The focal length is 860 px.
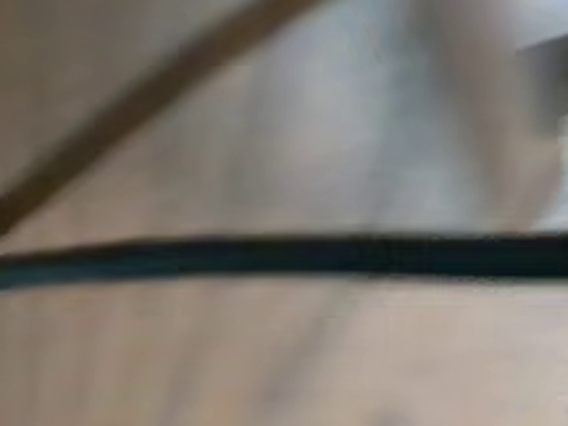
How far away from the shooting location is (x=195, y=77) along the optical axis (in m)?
0.093

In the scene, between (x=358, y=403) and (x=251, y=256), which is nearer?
(x=251, y=256)

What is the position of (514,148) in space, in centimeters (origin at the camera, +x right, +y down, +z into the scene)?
(2.6, -0.8, 10.4)

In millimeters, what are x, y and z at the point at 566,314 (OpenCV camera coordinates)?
(39, 14, 126)

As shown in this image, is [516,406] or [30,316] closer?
[30,316]

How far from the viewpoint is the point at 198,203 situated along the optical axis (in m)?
0.107

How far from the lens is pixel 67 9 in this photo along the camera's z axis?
0.086m

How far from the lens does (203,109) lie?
0.096 m

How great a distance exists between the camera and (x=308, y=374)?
5.25 inches

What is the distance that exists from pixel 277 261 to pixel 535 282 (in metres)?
0.035

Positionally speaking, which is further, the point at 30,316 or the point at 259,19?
the point at 30,316

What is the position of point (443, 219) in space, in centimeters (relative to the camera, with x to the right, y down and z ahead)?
(2.0, 0.1, 11.1)

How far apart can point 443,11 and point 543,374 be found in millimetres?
68

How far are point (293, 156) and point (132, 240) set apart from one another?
25 mm

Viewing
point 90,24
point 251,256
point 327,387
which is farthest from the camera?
point 327,387

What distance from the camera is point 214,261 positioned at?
0.114m

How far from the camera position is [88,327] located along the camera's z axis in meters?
0.123

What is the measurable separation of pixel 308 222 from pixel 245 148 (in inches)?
0.58

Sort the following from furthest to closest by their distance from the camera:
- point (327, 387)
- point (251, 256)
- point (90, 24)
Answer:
1. point (327, 387)
2. point (251, 256)
3. point (90, 24)

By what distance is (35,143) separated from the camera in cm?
9.8

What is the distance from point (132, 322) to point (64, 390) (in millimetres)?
21

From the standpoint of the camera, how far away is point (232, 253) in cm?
11.3

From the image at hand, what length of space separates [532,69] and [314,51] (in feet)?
0.078
